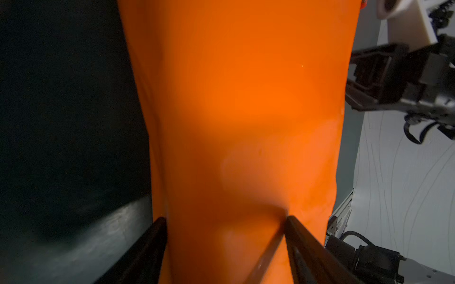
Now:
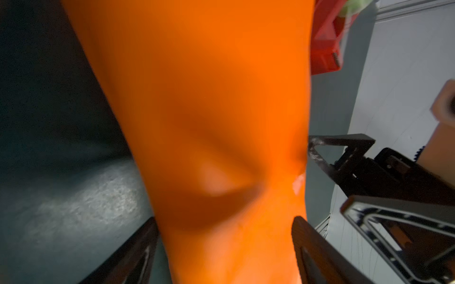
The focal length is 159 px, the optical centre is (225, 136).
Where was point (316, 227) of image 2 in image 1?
[342, 208]
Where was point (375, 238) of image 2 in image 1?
moved
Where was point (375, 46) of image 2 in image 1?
out of view
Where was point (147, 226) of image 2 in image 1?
on the gripper
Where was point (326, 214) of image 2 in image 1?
[351, 191]
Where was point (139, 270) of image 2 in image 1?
on the gripper
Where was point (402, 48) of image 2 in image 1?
out of view
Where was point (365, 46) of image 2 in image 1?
out of view
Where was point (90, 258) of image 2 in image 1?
out of view
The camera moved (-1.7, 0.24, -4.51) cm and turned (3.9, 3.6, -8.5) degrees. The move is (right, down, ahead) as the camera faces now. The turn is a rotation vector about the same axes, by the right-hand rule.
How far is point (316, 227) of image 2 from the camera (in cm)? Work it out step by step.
Same point in image 1: (342, 208)
Lens distortion: small, but non-square pixels can throw off triangulation
Depth by eye ~ 56.7 cm
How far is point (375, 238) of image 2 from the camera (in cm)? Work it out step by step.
Same point in image 1: it moved, so can't triangulate
Depth by eye ~ 10.7 cm
